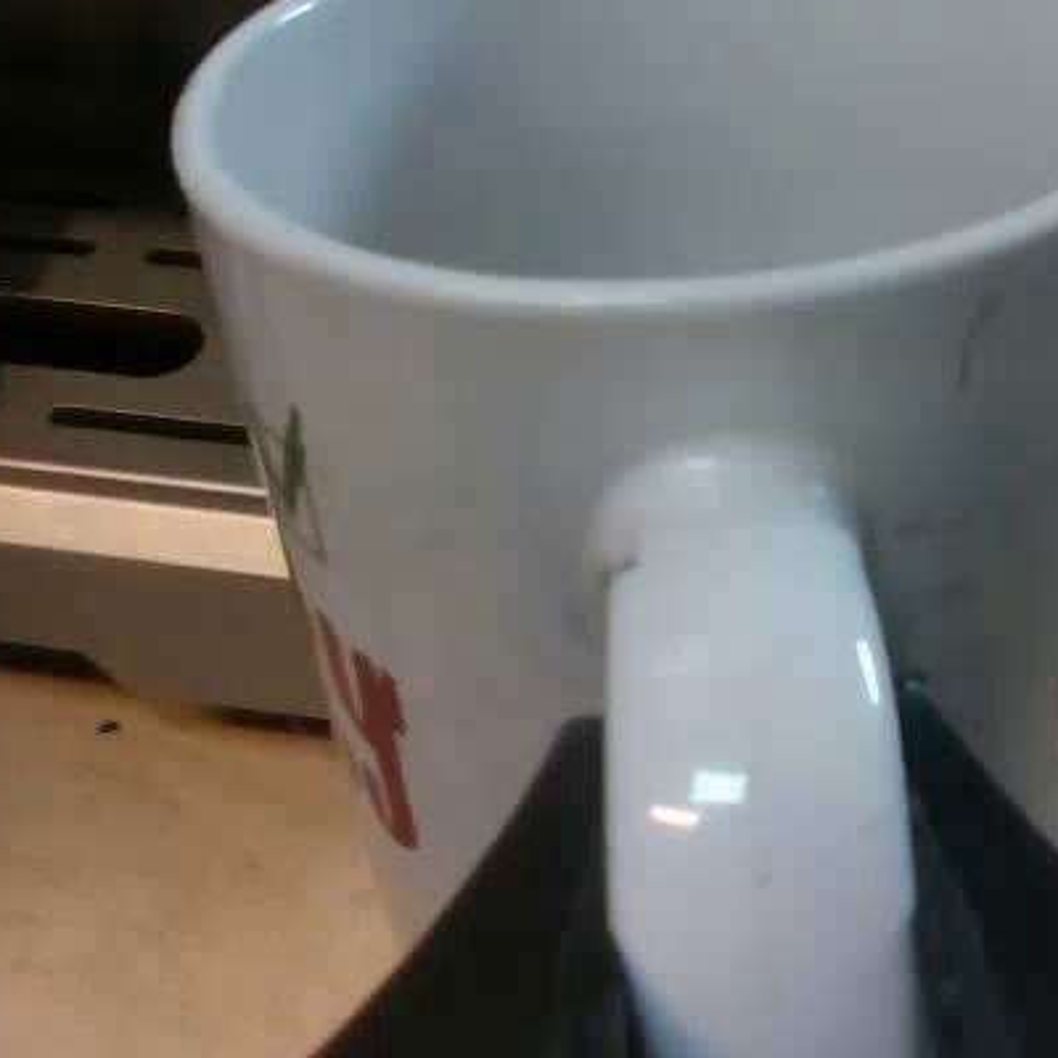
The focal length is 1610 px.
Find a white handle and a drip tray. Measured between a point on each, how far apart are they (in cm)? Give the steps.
White handle: at (760, 892), depth ≈ 8.3 cm
Drip tray: at (56, 490), depth ≈ 31.0 cm
Difference across the image ≈ 12.8 cm
Depth difference = 31.0 − 8.3 = 22.7 cm
Total distance = √(difference across the image² + depth difference²) = √(12.8² + 22.7²) = 26.1 cm
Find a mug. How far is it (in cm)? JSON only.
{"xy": [591, 133], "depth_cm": 16.9}
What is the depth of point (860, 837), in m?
0.09
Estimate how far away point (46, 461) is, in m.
0.31
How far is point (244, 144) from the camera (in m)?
0.14
